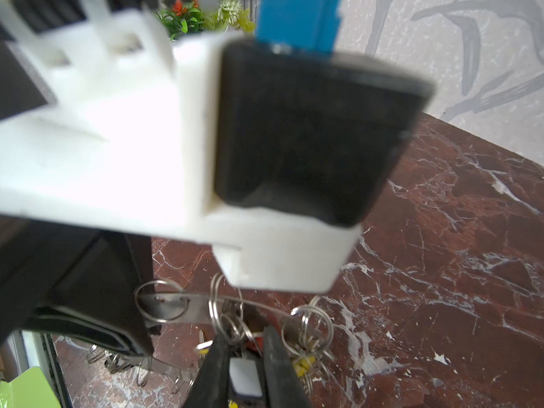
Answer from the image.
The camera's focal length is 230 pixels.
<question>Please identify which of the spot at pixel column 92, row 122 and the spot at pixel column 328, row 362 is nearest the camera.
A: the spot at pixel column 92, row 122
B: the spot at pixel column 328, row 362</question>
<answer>A</answer>
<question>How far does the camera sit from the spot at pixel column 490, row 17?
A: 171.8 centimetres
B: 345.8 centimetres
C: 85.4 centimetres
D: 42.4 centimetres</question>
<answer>D</answer>
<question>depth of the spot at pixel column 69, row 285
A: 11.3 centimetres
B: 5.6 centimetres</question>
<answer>B</answer>
